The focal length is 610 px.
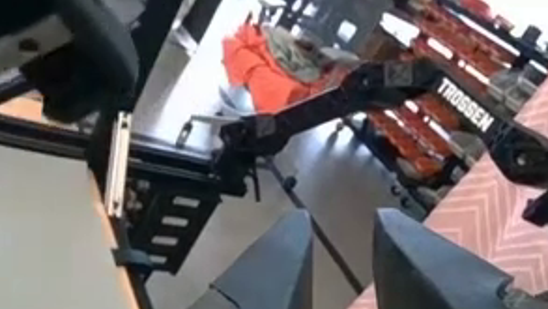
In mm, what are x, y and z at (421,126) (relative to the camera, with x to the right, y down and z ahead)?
(968, -184, 3957)

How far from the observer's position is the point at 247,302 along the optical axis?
71mm

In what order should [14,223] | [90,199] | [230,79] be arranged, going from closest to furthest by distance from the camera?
[14,223]
[90,199]
[230,79]

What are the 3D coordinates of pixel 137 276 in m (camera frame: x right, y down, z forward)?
(-0.171, 0.152, 0.766)

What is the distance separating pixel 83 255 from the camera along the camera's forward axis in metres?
0.74

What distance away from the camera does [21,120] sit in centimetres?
90.4

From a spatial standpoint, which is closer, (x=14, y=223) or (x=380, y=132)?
(x=14, y=223)

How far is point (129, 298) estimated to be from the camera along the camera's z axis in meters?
0.72

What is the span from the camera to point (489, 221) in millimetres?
2165

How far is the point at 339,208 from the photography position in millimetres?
3419

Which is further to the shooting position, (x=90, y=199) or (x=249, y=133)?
(x=249, y=133)

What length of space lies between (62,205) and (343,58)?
235.8cm

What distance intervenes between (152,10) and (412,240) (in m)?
0.78

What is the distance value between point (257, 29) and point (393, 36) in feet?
3.77

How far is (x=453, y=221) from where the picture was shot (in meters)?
2.28

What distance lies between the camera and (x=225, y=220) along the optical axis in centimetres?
270.7

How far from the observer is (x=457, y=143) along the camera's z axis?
3.78m

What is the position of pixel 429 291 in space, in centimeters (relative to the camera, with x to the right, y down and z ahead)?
(1.9, 1.7, 7.6)

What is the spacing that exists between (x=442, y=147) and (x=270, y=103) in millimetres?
1432

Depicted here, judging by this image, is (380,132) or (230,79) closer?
(230,79)

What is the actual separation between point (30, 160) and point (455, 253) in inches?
33.27

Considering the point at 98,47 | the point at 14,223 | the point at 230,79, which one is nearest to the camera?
the point at 98,47

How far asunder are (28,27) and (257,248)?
127 mm
